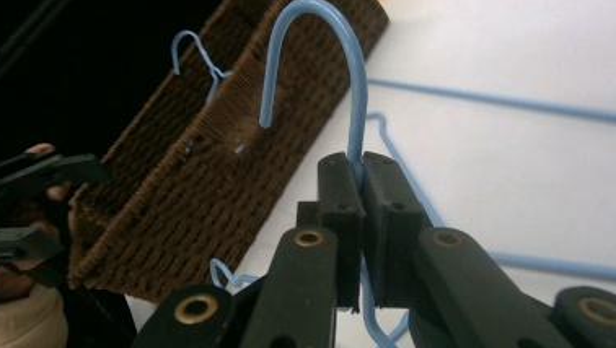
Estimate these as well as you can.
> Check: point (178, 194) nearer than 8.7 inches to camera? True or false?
false
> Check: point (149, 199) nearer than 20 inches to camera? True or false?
true
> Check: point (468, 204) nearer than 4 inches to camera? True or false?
false
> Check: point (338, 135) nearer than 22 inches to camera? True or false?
true
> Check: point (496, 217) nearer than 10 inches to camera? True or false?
true
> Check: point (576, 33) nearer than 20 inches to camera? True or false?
true
